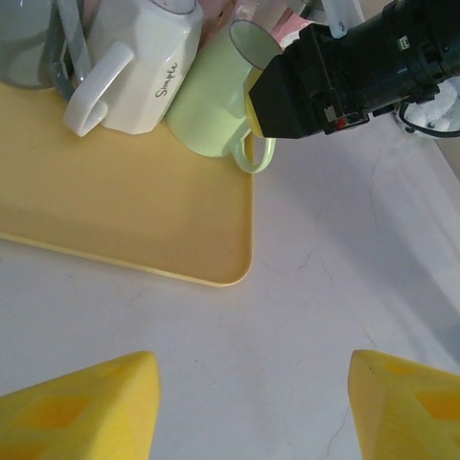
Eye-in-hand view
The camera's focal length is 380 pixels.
Q1. What forward advance puts the fingertips level with the yellow tray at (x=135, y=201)? Measure in inches. No need to be exact. Leave out the unit.
A1. 8

Q2. By how much, and which way, is the yellow tray off to the side of the gripper? Measure in inches. No need to be exact.
A2. left: 4

Q3. Need depth of the mug at (x=207, y=120) from the camera. Measure in inches. No need to be exact. Leave out the unit.
A3. 13

